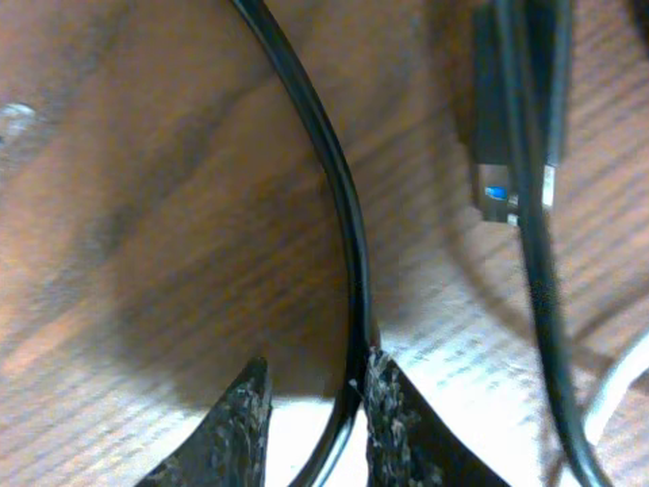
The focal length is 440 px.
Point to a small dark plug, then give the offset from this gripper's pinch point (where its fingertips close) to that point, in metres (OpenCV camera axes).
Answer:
[495, 150], offset (0.036, -0.052, -0.012)

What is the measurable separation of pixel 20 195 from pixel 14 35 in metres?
0.031

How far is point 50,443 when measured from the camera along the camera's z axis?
9.8 cm

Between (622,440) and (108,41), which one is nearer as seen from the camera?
(108,41)

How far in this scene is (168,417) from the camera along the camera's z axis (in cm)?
9.8

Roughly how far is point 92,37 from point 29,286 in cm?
5.3

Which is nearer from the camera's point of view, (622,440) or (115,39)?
(115,39)

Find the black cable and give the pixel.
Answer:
(349, 222)

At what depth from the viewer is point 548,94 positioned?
7.5 centimetres

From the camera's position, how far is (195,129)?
8.6cm

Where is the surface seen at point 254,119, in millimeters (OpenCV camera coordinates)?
(-14, -24, 86)

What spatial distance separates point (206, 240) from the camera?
0.296 feet

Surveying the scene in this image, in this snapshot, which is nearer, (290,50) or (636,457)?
(290,50)

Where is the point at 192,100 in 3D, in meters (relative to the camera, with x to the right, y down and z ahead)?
(-0.026, -0.028, 0.085)

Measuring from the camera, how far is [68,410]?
0.097 metres

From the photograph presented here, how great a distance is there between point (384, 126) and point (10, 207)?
0.078 m

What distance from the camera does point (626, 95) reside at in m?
0.088

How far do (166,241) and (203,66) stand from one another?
1.40 inches

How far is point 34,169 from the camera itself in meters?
0.086
